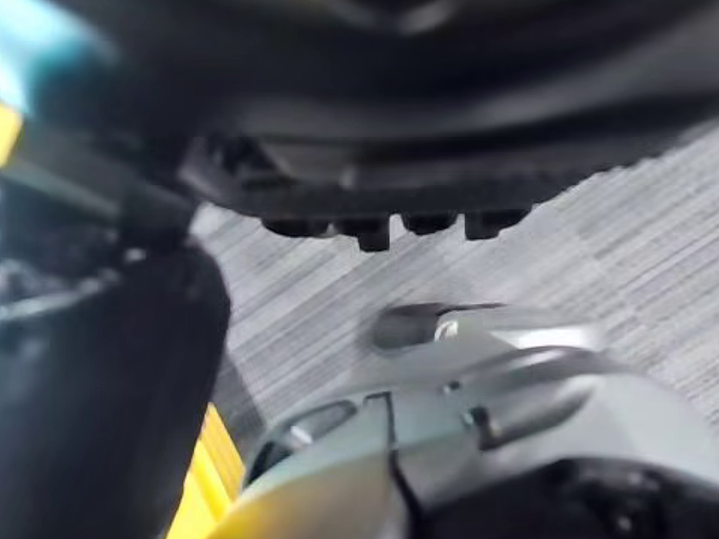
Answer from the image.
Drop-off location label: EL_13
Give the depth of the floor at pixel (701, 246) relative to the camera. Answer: 24.1in
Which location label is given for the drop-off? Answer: The drop-off location label is EL_13.
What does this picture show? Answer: A close-up, blurry view of black and grey machine-like parts above a streaky grey floor, with some bright yellow at the left.
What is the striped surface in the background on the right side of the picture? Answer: It is a grey floor with a streaky, lined pattern.
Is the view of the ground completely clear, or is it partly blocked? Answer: It is partly blocked by dark and grey parts close to the camera.
